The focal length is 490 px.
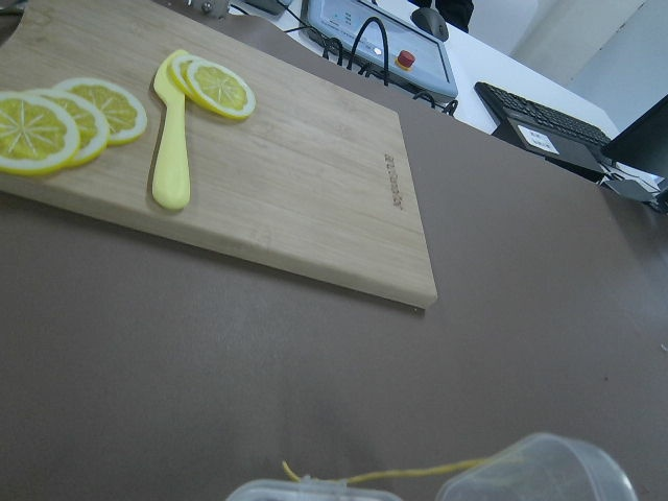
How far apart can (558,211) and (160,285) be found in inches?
20.09

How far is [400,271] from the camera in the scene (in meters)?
0.366

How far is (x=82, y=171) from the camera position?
28.1cm

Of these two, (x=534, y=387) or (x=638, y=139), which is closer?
(x=534, y=387)

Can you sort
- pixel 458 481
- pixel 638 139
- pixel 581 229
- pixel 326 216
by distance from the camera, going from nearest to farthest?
1. pixel 458 481
2. pixel 326 216
3. pixel 581 229
4. pixel 638 139

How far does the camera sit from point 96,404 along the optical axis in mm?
227

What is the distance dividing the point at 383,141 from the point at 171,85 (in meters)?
0.203

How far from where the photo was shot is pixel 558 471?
0.190 m

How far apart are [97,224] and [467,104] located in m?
0.823

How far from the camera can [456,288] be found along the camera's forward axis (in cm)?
41.3

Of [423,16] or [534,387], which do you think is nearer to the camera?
[534,387]

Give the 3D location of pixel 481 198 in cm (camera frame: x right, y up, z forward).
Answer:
(16.1, 6.0, 53.0)

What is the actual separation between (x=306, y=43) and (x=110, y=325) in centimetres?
63.3

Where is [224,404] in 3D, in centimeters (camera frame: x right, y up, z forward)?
(-5.8, -8.0, 25.7)

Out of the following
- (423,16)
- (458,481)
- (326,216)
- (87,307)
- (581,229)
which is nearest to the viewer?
(458,481)

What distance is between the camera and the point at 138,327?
0.852 ft

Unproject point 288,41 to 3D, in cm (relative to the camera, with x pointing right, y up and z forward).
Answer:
(-5.0, 23.0, 52.6)

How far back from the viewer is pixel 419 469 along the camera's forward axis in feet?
0.952

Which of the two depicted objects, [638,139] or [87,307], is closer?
[87,307]

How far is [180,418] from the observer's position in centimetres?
24.2

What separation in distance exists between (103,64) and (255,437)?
10.90 inches

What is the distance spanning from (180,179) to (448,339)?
225 millimetres

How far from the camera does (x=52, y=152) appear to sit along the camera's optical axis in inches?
10.60
